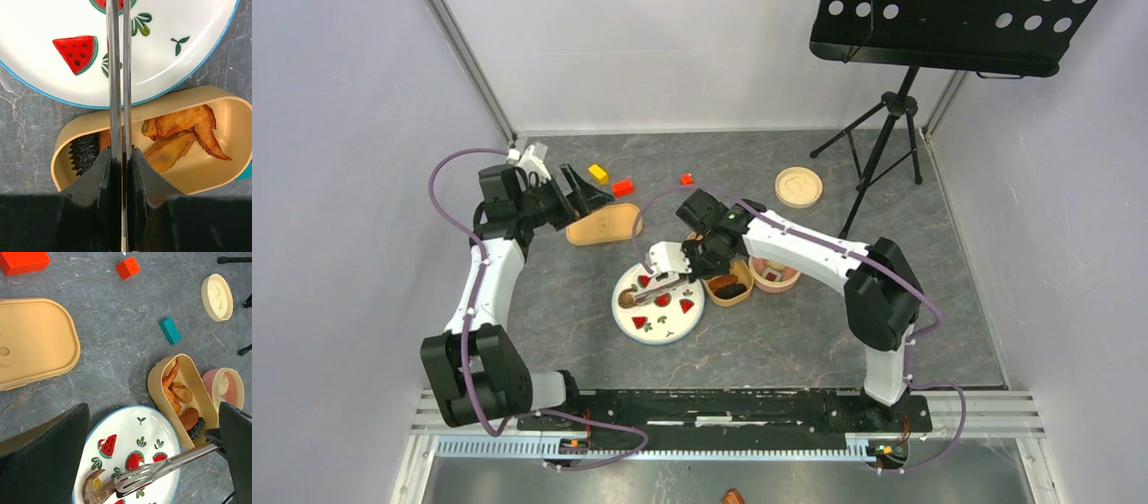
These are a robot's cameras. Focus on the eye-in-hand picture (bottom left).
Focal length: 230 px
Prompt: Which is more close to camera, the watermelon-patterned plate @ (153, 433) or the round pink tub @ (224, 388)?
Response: the watermelon-patterned plate

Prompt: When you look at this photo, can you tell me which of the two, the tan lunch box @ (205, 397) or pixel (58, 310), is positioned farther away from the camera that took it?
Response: the tan lunch box @ (205, 397)

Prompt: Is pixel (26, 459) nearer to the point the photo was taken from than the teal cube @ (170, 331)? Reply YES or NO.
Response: YES

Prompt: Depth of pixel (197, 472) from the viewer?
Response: ~46.9 centimeters

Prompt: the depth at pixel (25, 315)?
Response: ~29.3 centimeters

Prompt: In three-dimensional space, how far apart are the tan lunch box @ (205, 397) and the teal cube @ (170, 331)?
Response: ~15.2 centimeters

